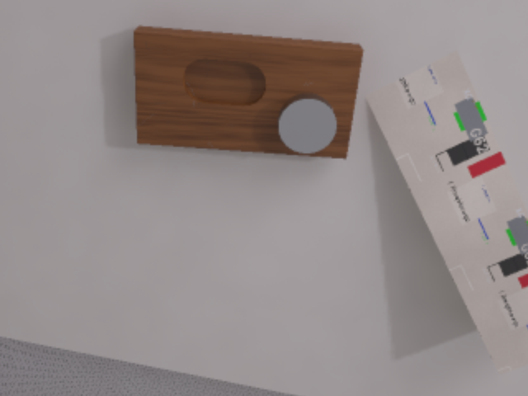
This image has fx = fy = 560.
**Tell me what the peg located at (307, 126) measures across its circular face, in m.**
0.03

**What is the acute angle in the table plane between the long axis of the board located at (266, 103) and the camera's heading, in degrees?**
86

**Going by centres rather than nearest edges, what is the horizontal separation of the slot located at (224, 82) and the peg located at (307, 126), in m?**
0.04

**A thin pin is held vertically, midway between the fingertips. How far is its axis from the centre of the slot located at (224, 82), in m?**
0.02

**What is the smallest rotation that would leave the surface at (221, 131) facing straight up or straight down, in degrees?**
0

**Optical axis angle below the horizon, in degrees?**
62

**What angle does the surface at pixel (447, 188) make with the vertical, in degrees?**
78

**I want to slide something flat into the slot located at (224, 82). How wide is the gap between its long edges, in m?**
0.02

